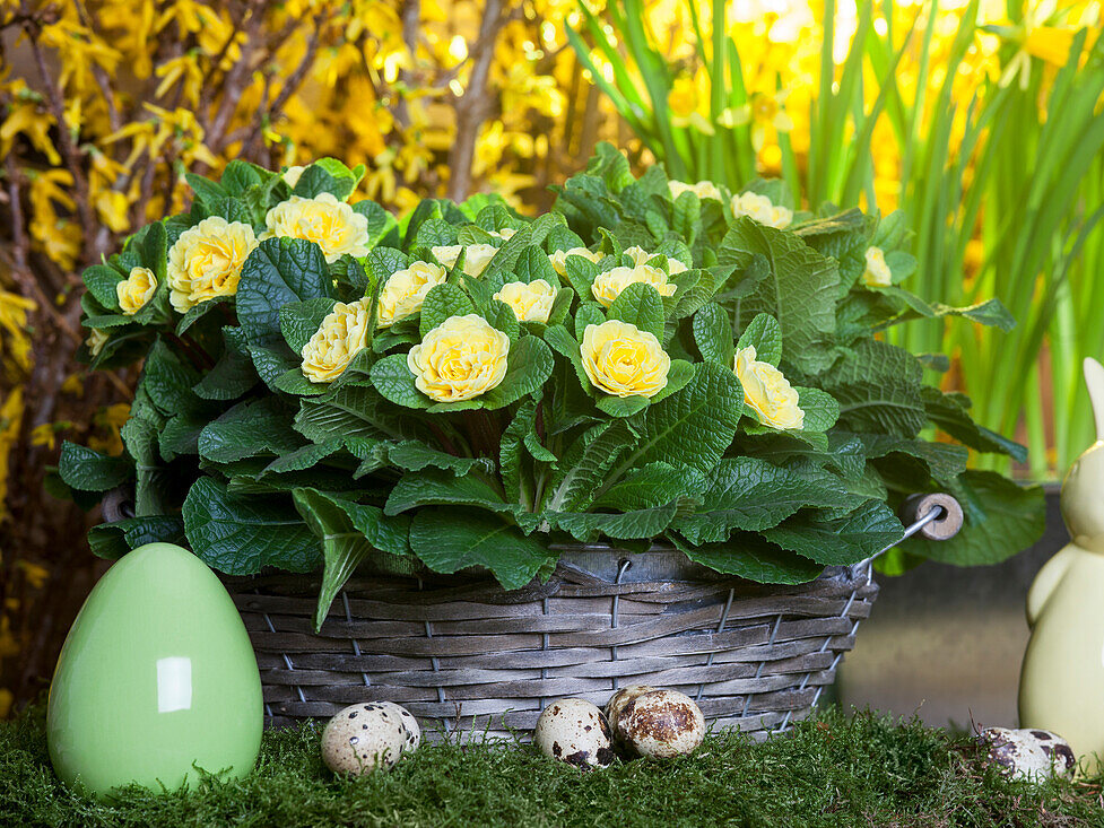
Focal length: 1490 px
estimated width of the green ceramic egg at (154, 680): 6.5 centimeters
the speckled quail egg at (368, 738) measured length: 3.2 centimeters
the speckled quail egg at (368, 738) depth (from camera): 46.6 centimeters
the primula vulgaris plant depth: 47.2 centimeters
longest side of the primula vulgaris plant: 32.2 centimeters
